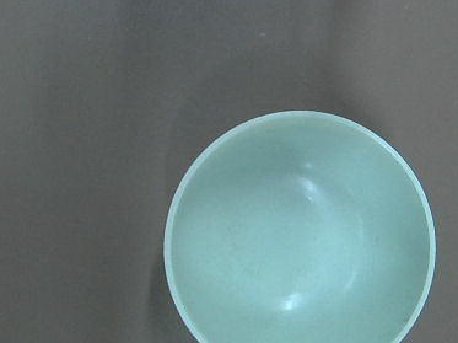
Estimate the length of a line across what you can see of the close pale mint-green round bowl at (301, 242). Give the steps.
True span ≈ 13.5 cm
Opposite edges: (170, 291), (428, 206)
Span in the image = √((428 - 170)² + (291 - 206)²) = 272 px
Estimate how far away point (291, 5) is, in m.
0.342
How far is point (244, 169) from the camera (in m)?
0.323
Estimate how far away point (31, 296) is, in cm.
32.4
